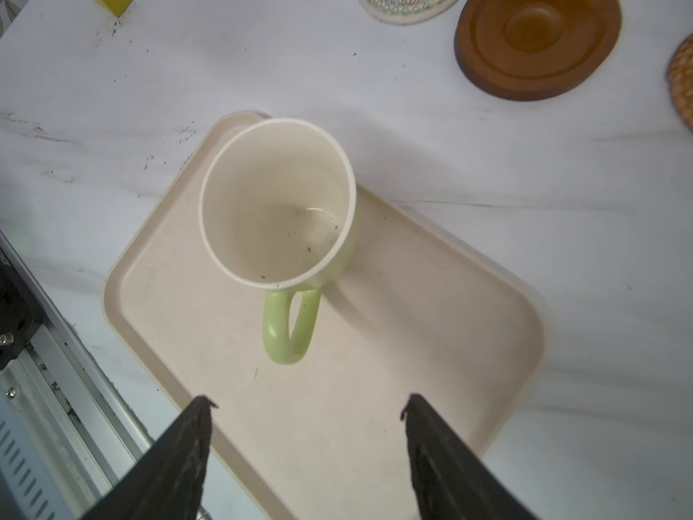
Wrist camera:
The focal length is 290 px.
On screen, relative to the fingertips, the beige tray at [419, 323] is higher.
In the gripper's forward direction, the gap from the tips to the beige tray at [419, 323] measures 107mm.
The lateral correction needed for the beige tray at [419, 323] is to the right.
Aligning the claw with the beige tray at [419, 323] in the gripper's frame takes 81mm right and 53mm down.
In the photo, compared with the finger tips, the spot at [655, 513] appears lower.
